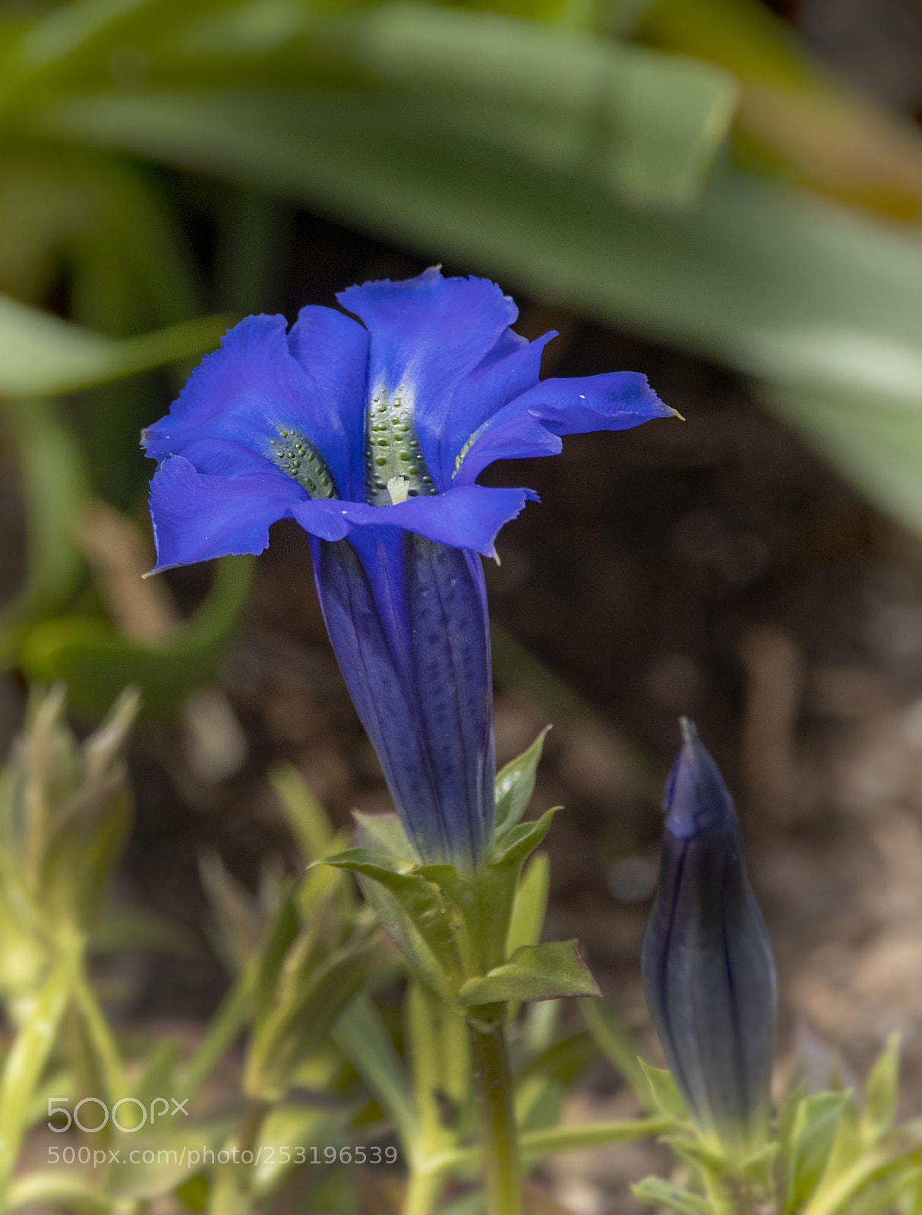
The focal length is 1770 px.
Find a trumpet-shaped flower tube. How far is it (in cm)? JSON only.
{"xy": [386, 503], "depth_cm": 16.0}
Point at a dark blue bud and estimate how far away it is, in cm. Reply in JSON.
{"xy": [712, 959], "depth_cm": 15.5}
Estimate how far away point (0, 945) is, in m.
0.202
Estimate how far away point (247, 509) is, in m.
0.137
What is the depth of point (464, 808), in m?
0.150
